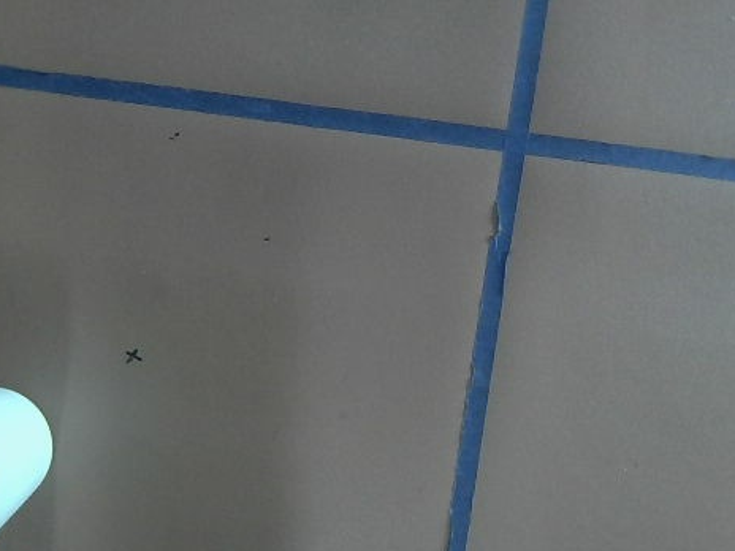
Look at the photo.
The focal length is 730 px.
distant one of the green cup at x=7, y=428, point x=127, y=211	point x=127, y=211
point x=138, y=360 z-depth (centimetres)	34.4
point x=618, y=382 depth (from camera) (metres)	0.348
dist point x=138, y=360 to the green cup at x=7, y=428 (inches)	2.7
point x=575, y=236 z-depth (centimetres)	34.9
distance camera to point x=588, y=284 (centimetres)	34.9
